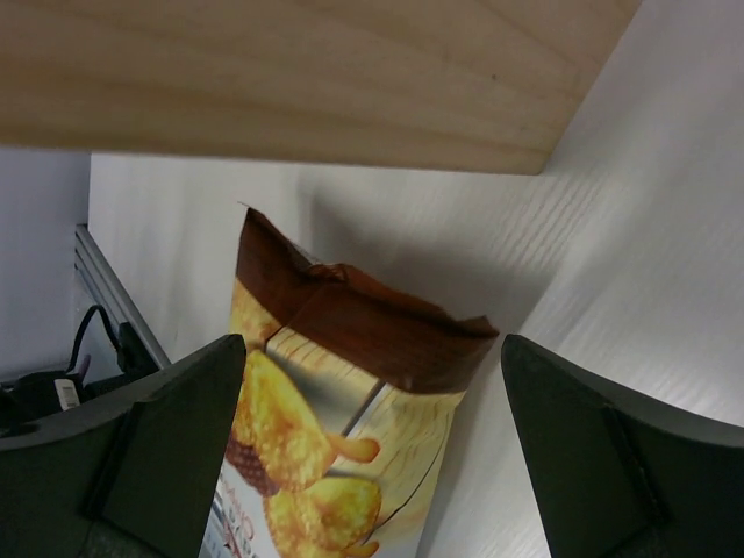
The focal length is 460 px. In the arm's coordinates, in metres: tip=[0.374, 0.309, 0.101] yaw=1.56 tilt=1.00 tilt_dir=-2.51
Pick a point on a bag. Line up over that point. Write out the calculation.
Bag: pixel (360, 369)
Going straight down, the gripper lands at: (441, 323)
Offset right in the picture ≈ -0.030 m
Offset up in the picture ≈ -0.021 m
Picture right, in the arm's axes = (cos(yaw), sin(yaw)) = (cos(1.56), sin(1.56)) = (0.011, 1.000)
Picture up, in the arm's axes = (-sin(yaw), cos(yaw)) = (-1.000, 0.011)
Move = offset right * picture right + offset up * picture up = -0.030 * (0.011, 1.000) + (-0.021) * (-1.000, 0.011) = (0.021, -0.030) m
New position = tip + move = (0.374, 0.309) + (0.021, -0.030) = (0.395, 0.279) m
Length of the move = sqrt(0.021^2 + (-0.030)^2) = 0.037 m
Lined up already (within 0.02 m)? 0.037 >= 0.02, so no
